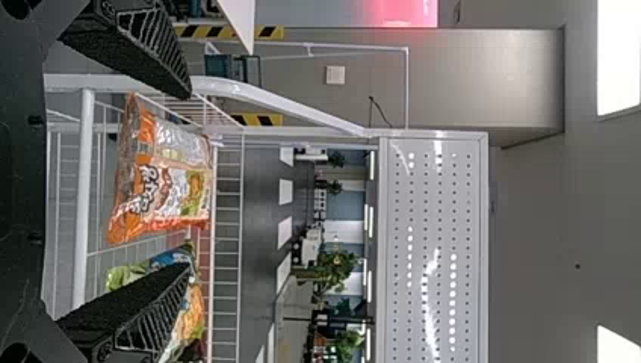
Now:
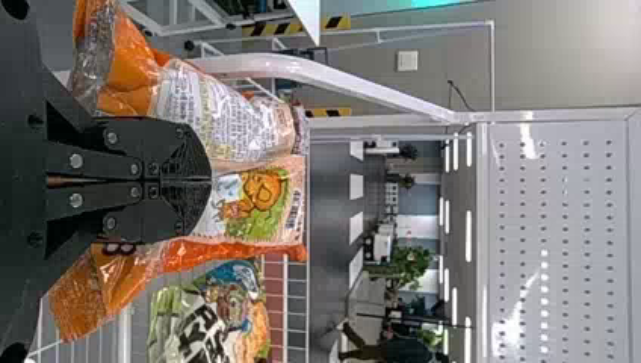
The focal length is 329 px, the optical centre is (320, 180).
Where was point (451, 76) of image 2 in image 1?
[372, 92]
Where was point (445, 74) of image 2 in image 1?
[367, 90]
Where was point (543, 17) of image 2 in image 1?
[448, 49]
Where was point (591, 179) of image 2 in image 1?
[457, 187]
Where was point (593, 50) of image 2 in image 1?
[484, 81]
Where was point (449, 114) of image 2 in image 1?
[360, 129]
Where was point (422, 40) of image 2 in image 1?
[350, 57]
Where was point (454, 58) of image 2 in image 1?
[376, 76]
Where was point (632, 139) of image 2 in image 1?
[482, 156]
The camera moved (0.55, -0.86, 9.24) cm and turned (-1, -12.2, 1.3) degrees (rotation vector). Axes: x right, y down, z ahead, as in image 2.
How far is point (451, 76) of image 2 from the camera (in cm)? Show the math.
Match in image 1: (372, 92)
Lens distortion: small
Without the rotation = (372, 92) rotated by (1, 12.2, -1.3) degrees = (446, 78)
Shift in x = 446 - 451 = -5 px, too small to triangulate
Depth by eye: about 198.0 cm
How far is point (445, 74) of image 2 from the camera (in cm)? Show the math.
Match in image 1: (367, 90)
Lens distortion: small
Without the rotation = (367, 90) rotated by (1, 12.2, -1.3) degrees = (440, 77)
Shift in x = 440 - 445 = -5 px, too small to triangulate
Depth by eye: about 199.0 cm
